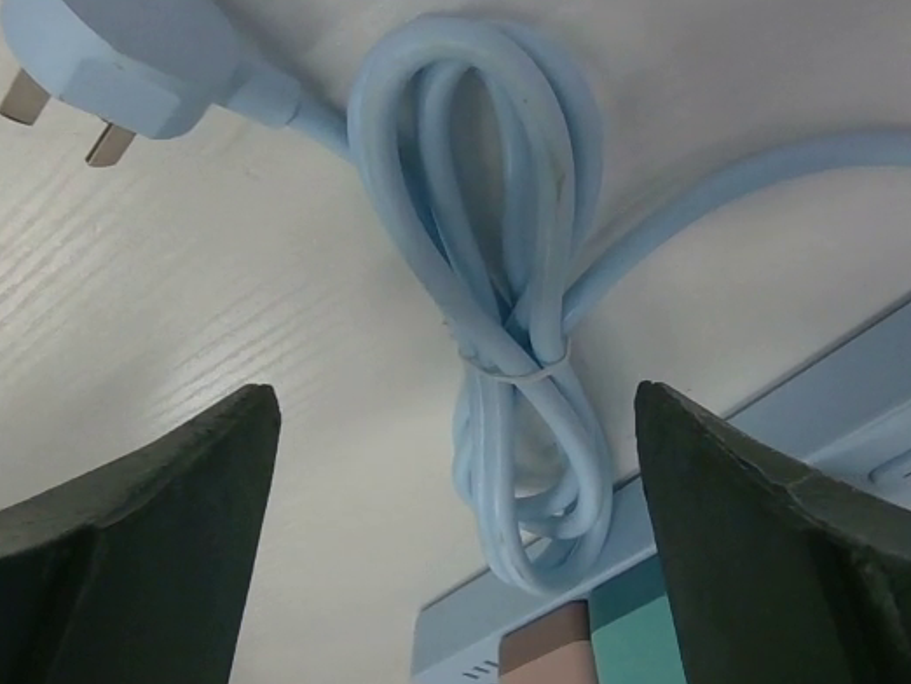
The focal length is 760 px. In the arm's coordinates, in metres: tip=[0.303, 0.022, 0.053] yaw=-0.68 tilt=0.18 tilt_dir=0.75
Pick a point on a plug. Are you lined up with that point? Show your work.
Plug: pixel (128, 46)
Spot straight below the gripper: (450, 323)
Offset right in the image ≈ -0.050 m
Offset up in the image ≈ 0.065 m
Image right, in the arm's axes = (cos(yaw), sin(yaw)) = (cos(-0.68), sin(-0.68)) = (0.778, -0.629)
Image up, in the arm's axes = (-sin(yaw), cos(yaw)) = (0.629, 0.778)
Move = offset right × image right + offset up × image up = -0.050 × (0.778, -0.629) + 0.065 × (0.629, 0.778) = (0.002, 0.082) m
New position = tip + move = (0.303, 0.022) + (0.002, 0.082) = (0.305, 0.104) m
Distance to move = √(0.002² + 0.082²) = 0.082 m
Lined up (within 0.02 m)? 0.082 ≥ 0.02, so no
